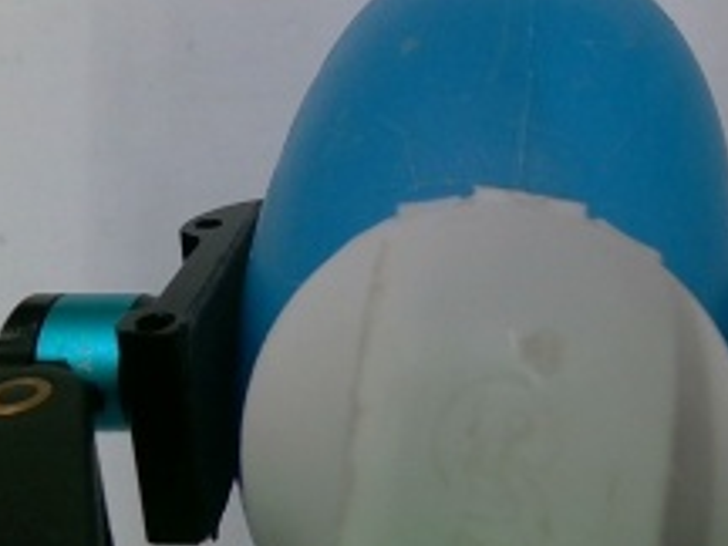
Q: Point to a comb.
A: This image doesn't seem to have a comb in it.
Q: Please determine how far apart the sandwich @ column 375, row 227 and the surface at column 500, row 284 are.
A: There isn't a sandwich in this view.
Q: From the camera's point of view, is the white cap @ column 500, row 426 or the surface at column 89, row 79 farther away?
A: the surface at column 89, row 79
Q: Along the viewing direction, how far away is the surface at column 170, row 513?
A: 84 mm
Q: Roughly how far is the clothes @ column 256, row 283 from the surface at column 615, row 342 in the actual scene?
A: I can't spot any clothes.
